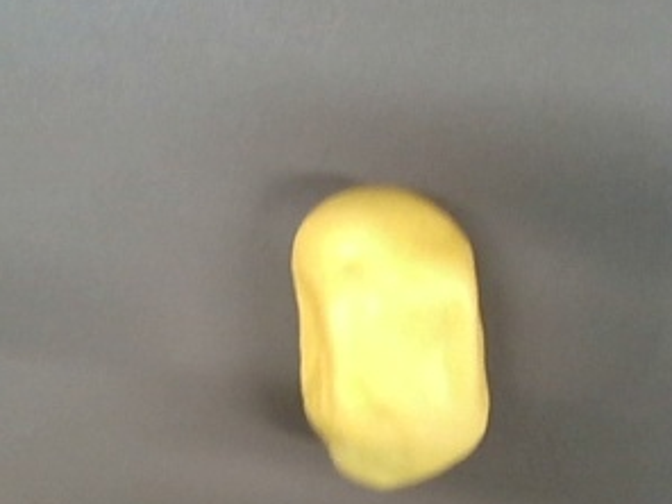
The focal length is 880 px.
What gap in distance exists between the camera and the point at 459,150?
271 mm

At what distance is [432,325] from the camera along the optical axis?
227 mm

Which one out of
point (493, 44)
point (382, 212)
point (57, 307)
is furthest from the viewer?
point (57, 307)

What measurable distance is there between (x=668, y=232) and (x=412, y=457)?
0.110 metres

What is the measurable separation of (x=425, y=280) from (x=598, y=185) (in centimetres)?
7.9

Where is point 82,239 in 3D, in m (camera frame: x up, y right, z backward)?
(0.004, -0.080, -0.278)

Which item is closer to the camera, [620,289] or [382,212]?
[382,212]

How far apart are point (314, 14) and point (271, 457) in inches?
5.63

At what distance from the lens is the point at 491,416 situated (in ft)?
0.951

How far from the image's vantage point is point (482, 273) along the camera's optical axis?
0.279m

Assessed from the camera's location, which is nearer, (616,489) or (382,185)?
(382,185)

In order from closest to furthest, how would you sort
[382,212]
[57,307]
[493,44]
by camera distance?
[382,212] → [493,44] → [57,307]

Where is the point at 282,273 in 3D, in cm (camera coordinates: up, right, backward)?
(-0.7, -1.7, -28.0)

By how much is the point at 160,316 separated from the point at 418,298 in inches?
3.86

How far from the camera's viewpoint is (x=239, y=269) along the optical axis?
280 mm

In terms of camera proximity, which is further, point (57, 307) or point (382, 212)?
point (57, 307)

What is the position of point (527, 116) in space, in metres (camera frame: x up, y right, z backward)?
(0.040, 0.057, -0.268)

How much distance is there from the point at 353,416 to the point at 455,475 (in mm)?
80

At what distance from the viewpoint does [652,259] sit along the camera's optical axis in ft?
0.910

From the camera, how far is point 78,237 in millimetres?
278

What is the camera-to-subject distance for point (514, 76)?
26.6cm

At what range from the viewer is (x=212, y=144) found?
271mm

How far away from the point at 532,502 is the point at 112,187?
17.5cm
